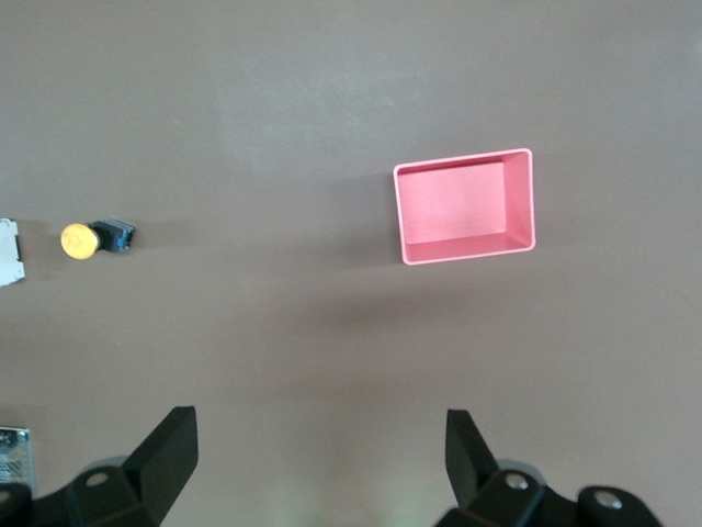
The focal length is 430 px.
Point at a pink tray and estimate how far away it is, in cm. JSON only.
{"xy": [464, 208], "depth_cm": 51.9}
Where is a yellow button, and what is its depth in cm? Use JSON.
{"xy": [79, 238], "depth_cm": 45.7}
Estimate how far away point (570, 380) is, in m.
0.567
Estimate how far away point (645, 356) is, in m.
0.557
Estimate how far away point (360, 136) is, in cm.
50.3
